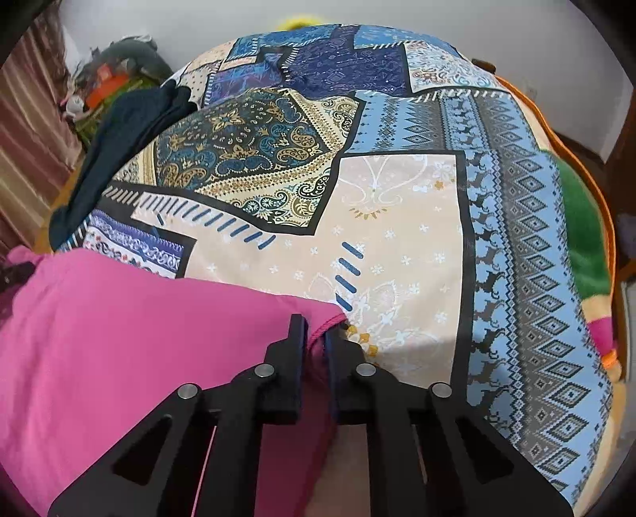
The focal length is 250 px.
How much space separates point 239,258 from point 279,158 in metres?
0.099

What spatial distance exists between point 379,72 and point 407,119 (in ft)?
0.454

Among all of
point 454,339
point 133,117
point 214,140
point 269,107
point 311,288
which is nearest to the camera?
point 454,339

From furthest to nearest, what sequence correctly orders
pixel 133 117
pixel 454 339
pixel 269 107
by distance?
pixel 133 117, pixel 269 107, pixel 454 339

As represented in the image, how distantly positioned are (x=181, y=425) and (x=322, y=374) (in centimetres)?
6.1

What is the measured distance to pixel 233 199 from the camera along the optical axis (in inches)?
6.56

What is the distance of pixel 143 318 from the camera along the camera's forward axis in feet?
0.321

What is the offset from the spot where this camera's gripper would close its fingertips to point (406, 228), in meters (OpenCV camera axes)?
(0.055, -0.057, 0.006)

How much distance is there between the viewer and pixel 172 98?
27.2 centimetres

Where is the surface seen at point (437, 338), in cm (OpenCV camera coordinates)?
(5.6, 3.3, 9.4)

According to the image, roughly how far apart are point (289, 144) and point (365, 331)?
0.172 meters

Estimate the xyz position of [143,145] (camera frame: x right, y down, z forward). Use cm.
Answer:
(-21.8, -15.4, 23.8)

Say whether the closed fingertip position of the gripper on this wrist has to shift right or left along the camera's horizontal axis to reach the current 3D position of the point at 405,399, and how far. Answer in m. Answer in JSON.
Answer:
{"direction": "right", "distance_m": 0.029}

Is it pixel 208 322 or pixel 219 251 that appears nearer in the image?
pixel 208 322

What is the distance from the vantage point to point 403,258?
0.125m

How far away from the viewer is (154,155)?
0.612 ft

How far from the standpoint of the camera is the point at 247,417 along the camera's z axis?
0.057 metres

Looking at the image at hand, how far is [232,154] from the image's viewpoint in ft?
0.592

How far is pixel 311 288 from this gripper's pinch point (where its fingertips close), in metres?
0.024

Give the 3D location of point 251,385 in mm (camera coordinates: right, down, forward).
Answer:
(-19, 39, 69)

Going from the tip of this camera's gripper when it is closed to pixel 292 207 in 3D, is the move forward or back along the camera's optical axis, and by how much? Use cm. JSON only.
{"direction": "forward", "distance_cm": 4.3}

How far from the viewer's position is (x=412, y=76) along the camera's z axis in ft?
0.723

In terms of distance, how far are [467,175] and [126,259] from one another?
258mm

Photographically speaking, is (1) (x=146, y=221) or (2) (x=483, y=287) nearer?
(2) (x=483, y=287)

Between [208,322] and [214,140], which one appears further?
[214,140]

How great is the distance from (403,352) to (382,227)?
74 mm

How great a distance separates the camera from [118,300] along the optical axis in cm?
10.1
